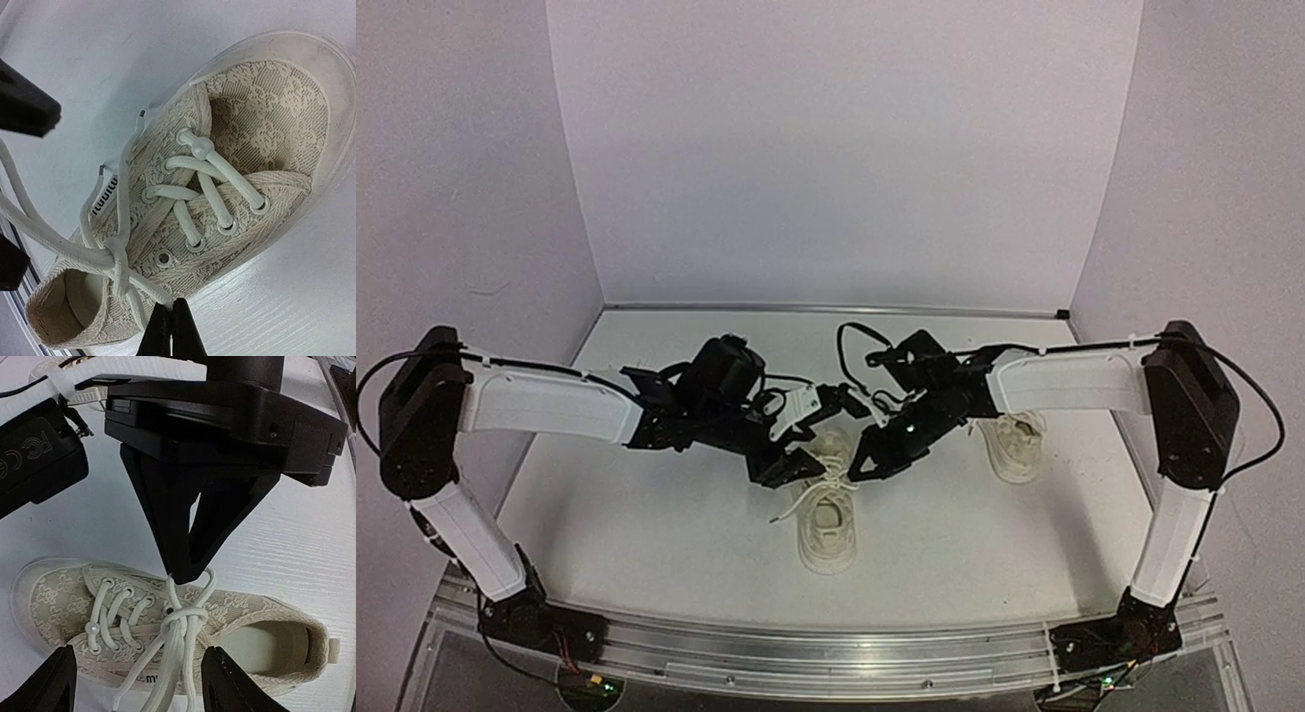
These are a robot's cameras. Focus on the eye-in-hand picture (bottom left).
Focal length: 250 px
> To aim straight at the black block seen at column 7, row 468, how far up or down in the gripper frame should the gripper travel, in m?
up: 0.076 metres
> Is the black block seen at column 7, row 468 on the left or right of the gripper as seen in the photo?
left
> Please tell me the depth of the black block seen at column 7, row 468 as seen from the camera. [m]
about 0.061 metres
